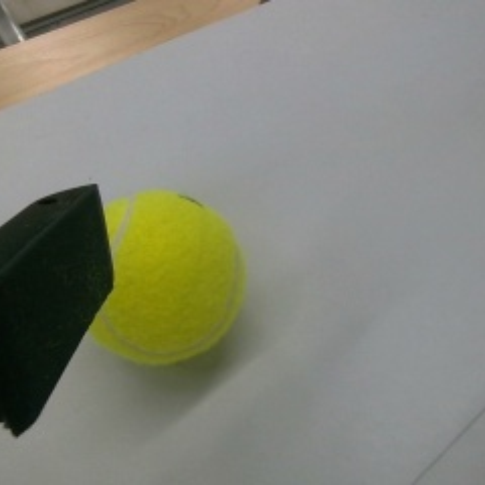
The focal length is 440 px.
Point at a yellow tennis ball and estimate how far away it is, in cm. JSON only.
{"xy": [168, 275], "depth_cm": 14.4}
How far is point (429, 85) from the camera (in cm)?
29.6
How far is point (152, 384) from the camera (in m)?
0.181
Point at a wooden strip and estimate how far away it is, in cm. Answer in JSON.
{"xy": [7, 75], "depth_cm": 32.3}
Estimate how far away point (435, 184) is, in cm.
24.7
